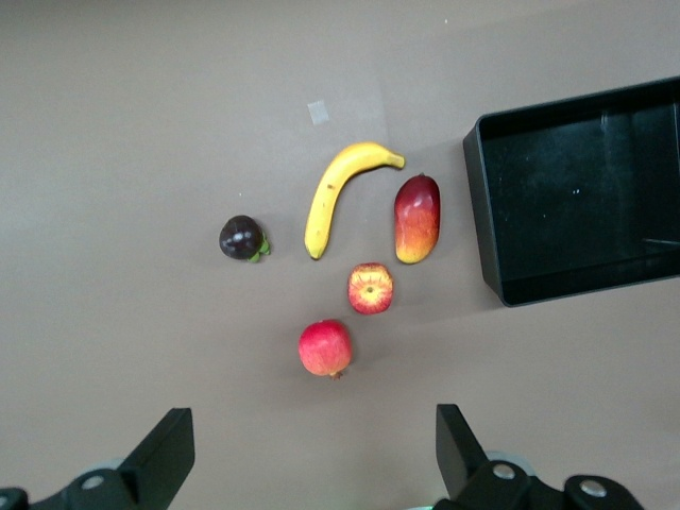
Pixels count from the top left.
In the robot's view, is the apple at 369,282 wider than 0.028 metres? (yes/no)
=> Yes
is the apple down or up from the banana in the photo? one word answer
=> Down
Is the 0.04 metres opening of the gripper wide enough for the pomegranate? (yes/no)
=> No
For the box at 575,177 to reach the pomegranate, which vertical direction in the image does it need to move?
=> Down
